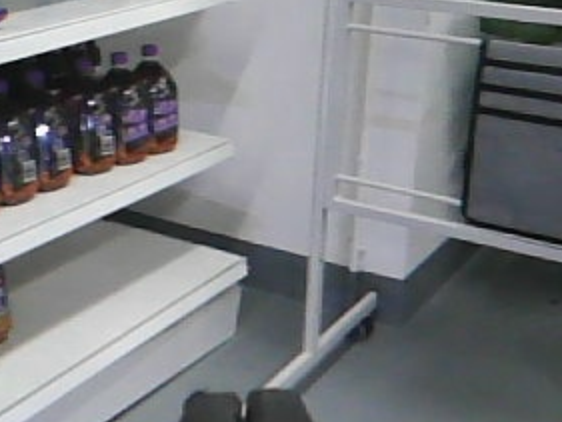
I'm trying to tell which is farther from the camera, point (137, 67) or point (369, 309). Answer in a sentence.
Answer:
Point (369, 309) is more distant.
Determine whether point (9, 163) is positioned at a distance of less than 2 metres from the camera. (yes/no)
Answer:
yes
Report the depth value at point (551, 125). Tell me briefly.
Answer:
Looks like 1.48 metres.
How far does point (249, 321) lie from the point of view of this shot? Tell me briefly.
Answer:
2.15 metres from the camera.
